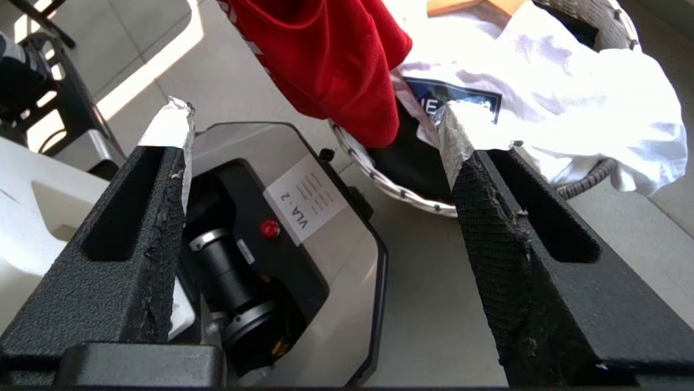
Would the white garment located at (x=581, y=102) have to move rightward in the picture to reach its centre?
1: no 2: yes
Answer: 1
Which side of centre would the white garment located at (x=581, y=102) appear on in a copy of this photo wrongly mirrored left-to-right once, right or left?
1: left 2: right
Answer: 1
